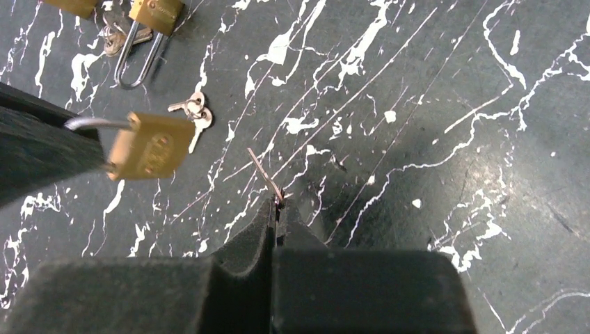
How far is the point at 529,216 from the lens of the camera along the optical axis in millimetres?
142

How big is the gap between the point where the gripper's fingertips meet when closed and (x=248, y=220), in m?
0.059

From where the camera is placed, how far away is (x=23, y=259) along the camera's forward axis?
30.3 cm

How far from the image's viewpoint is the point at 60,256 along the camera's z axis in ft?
0.917

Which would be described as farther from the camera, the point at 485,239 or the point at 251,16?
the point at 251,16

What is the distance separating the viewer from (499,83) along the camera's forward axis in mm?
144

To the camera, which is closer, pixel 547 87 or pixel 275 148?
pixel 547 87

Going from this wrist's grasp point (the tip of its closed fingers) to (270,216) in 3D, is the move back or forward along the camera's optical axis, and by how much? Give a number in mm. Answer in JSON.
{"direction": "back", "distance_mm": 34}

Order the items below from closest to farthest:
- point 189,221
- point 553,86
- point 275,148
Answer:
point 553,86 < point 275,148 < point 189,221

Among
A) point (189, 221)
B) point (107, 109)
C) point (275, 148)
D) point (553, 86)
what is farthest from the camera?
point (107, 109)

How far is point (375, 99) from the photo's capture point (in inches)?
6.54

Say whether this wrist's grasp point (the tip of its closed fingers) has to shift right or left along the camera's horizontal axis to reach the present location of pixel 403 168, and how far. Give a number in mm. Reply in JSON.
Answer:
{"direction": "right", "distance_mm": 66}

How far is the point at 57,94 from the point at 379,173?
290mm

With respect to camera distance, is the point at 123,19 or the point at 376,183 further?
the point at 123,19

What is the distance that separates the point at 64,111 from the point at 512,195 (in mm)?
199

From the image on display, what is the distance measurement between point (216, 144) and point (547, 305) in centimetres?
20.2

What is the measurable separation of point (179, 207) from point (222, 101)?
0.277 ft

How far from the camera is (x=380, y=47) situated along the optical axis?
0.164 m

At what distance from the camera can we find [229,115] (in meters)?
0.202

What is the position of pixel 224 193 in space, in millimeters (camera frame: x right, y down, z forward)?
(-49, 16, 206)

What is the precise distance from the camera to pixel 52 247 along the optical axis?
28.3 cm

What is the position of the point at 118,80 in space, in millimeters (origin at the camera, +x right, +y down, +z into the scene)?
(-134, -68, 226)

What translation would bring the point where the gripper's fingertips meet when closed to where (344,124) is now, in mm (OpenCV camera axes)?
(36, -44, 24)

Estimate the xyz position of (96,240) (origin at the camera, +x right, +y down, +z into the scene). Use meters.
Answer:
(-0.173, 0.061, 0.259)

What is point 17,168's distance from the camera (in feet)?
0.335

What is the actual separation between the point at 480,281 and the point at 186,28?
9.44 inches

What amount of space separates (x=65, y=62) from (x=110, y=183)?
11.8 centimetres
